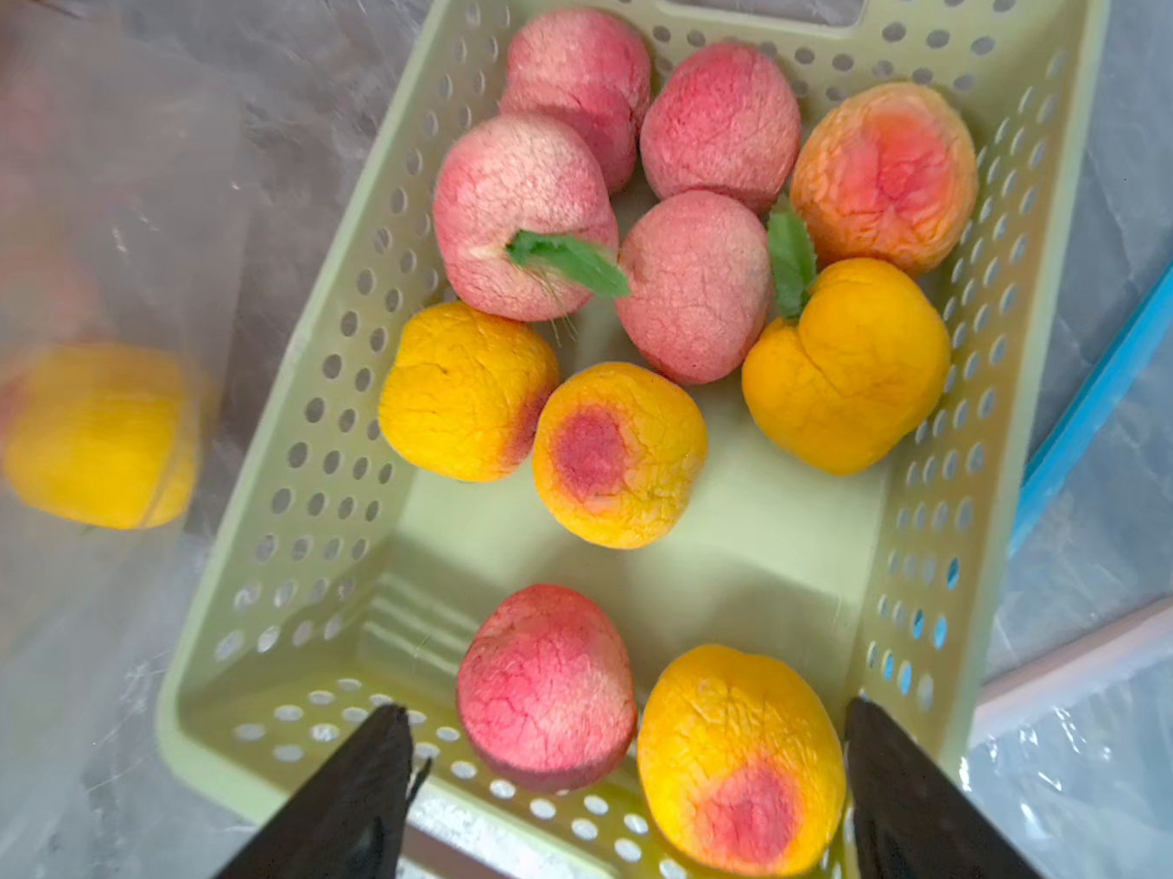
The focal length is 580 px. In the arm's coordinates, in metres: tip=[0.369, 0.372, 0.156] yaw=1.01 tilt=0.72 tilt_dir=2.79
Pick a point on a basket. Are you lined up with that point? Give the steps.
Basket: pixel (1008, 196)
Where the gripper would land if lowered straight down: (691, 635)
Gap right in the image ≈ 0.107 m
Gap up in the image ≈ 0.134 m
Image right, in the arm's axes = (cos(yaw), sin(yaw)) = (cos(1.01), sin(1.01)) = (0.532, 0.847)
Image up, in the arm's axes = (-sin(yaw), cos(yaw)) = (-0.847, 0.532)
Move = gap right × image right + gap up × image up = 0.107 × (0.532, 0.847) + 0.134 × (-0.847, 0.532) = (-0.057, 0.162) m
Target = tip + move = (0.369, 0.372) + (-0.057, 0.162) = (0.312, 0.534) m
Length of the move = √((-0.057)² + 0.162²) = 0.172 m
Lined up (within 0.02 m)? 0.172 ≥ 0.02, so no
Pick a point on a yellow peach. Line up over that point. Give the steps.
Yellow peach: pixel (94, 438)
Where the gripper would land if lowered straight down: (691, 635)
Gap right in the image ≈ -0.206 m
Gap up in the image ≈ 0.063 m
Image right, in the arm's axes = (cos(yaw), sin(yaw)) = (cos(1.01), sin(1.01)) = (0.532, 0.847)
Image up, in the arm's axes = (-sin(yaw), cos(yaw)) = (-0.847, 0.532)
Move = gap right × image right + gap up × image up = -0.206 × (0.532, 0.847) + 0.063 × (-0.847, 0.532) = (-0.163, -0.141) m
Target = tip + move = (0.369, 0.372) + (-0.163, -0.141) = (0.206, 0.231) m
Length of the move = √((-0.163)² + (-0.141)²) = 0.216 m
Lined up to begin with (within 0.02 m)? 0.216 ≥ 0.02, so no
